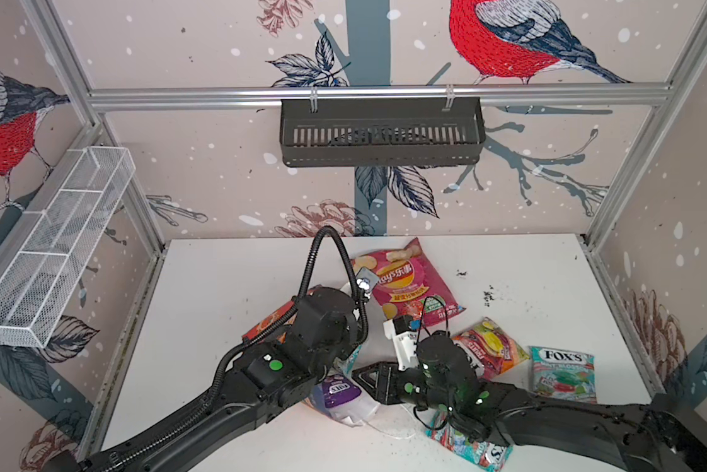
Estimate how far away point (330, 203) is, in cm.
119.6
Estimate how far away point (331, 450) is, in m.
0.883
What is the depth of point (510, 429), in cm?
59.9
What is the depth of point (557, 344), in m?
1.031
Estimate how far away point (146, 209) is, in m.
1.189
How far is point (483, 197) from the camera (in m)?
1.182
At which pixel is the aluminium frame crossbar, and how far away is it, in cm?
(96, 100), 94.2 cm
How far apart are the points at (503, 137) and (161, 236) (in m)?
0.922
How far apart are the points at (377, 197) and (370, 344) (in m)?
0.426
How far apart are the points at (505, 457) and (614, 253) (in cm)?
66.2
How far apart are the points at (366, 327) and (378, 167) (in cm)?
54.6
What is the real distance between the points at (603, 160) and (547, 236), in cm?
23.8
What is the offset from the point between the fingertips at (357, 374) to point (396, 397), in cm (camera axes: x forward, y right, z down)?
-7.9, 6.3, 2.2
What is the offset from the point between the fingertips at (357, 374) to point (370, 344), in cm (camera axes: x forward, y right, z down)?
10.1, 2.7, -4.1
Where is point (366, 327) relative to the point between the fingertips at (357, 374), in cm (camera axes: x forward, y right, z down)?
-13.5, 1.2, -9.9
